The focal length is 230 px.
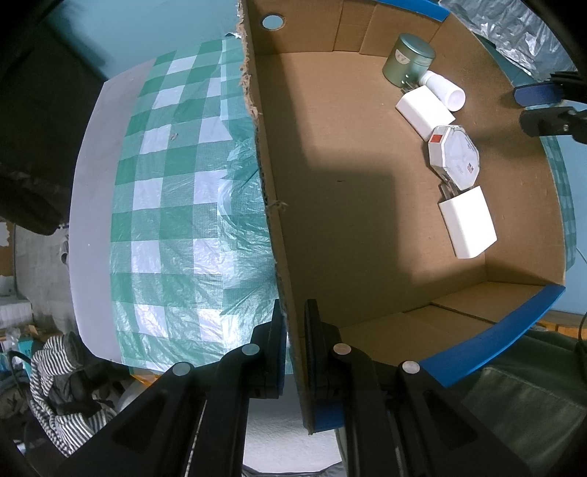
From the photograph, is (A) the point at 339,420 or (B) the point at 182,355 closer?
(A) the point at 339,420

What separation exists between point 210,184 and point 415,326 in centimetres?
19.6

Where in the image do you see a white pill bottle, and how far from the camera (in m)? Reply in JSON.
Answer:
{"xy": [445, 89], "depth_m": 0.149}

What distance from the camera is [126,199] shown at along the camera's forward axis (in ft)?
0.58

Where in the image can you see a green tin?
(408, 61)

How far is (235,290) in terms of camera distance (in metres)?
0.18

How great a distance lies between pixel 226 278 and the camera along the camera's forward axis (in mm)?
177

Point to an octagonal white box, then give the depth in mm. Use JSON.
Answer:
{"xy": [454, 156], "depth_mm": 152}

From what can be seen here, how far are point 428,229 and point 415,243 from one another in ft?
0.07

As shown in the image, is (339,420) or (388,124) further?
(388,124)

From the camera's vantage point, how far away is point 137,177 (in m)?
0.18

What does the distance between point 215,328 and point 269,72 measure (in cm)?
25.7

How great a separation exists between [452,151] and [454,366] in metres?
0.17

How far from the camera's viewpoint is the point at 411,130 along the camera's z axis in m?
0.19

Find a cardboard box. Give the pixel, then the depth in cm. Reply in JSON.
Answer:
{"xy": [352, 206], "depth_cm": 18.0}

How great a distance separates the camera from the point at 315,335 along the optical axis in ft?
0.29

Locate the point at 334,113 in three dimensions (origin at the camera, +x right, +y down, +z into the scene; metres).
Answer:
(0.040, -0.126, 0.184)

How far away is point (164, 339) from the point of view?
0.17m

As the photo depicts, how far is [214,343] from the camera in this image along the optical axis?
174mm

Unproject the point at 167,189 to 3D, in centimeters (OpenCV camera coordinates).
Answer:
(-11.4, -5.2, 17.8)
